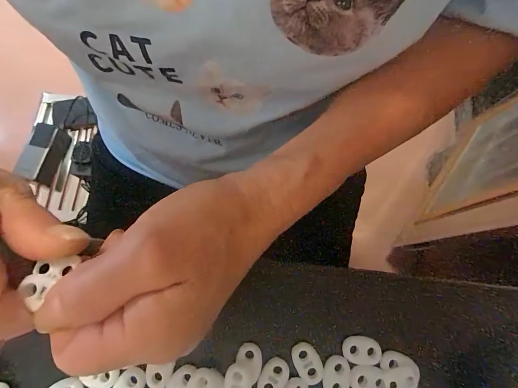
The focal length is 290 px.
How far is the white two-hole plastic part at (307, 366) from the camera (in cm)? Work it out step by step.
Endpoints: (298, 342), (318, 383)
Physical size: about 2.6 cm
Size in the image = sqrt((318 - 298)^2 + (383 - 342)^2) = 46 px
Distance from the camera = focal length * physical size / size in the image = 290 * 2.6 / 46 = 16.4 cm
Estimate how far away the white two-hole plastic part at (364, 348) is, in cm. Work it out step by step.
Endpoints: (342, 350), (381, 350)
Physical size: about 2.3 cm
Size in the image = 381 - 342 = 39 px
Distance from the camera = focal length * physical size / size in the image = 290 * 2.3 / 39 = 17.1 cm
